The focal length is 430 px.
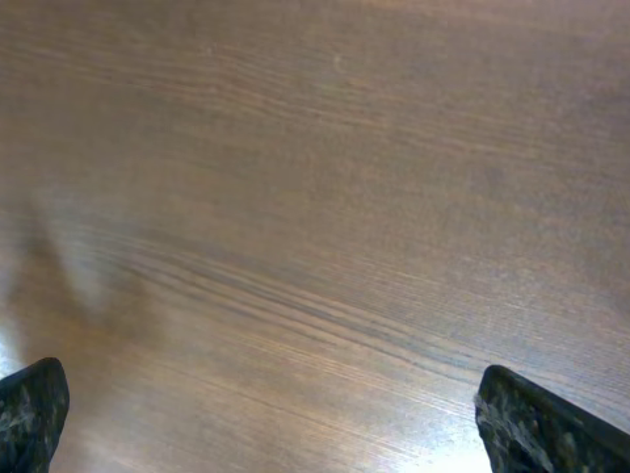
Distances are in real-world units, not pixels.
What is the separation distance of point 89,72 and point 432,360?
0.391 meters

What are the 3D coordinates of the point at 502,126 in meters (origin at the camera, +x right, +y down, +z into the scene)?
(0.142, -0.084, 0.337)

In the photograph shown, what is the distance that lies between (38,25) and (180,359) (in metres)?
0.341

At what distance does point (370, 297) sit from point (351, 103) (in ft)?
0.520

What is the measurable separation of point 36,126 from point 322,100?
10.76 inches

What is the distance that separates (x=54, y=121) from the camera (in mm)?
379

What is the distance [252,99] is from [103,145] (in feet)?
0.480

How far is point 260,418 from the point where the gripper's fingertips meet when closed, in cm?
30.2

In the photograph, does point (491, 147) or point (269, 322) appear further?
point (269, 322)

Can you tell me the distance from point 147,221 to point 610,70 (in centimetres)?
38.3

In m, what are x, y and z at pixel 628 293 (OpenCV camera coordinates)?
(0.228, 0.042, 0.332)

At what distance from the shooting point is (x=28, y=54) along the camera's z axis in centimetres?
38.0

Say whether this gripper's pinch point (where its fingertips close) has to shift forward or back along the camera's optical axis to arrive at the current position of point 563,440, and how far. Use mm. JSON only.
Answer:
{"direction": "back", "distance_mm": 21}

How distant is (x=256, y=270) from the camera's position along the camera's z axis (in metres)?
0.362

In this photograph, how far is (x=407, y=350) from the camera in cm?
35.1

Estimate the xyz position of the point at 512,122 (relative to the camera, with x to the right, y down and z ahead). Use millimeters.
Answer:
(149, -86, 336)

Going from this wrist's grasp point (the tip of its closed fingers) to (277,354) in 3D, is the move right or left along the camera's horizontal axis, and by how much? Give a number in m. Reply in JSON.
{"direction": "left", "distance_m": 0.023}

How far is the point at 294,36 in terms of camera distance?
13.84 inches

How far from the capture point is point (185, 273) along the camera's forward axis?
14.55 inches

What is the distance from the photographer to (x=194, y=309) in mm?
370

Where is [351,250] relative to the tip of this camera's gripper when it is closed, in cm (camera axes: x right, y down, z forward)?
(3.8, -2.3, 25.8)

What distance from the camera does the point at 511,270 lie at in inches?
13.39

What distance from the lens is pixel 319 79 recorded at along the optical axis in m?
0.351
